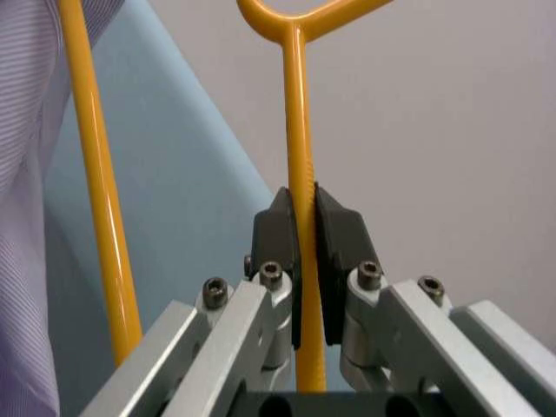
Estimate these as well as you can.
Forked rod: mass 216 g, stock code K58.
Report the depth value at pixel (292, 167). Use cm. Tell me briefly.
Answer: About 13.3 centimetres from the camera.
I need the actual distance from pixel (300, 123) to the orange rod near (301, 165), not the on-screen one. Use cm. Tell me briefly.
Answer: Close to 1.6 centimetres.
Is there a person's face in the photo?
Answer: No, there isn't.
How far away from the viewer does the orange rod near (301, 165) sit? Use cm. Tell me briefly.
Answer: 13.2 centimetres.
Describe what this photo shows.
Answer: A gripper with silver arms and black fingertips is around a glossy yellow-orange rod that forks at the top. Another rod of the same colour is on the left, next to some striped light purple fabric. Behind them are plain pale blue and greyish surfaces.
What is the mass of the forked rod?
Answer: 216 g
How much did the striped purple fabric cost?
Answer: I can't tell its price from the photo.
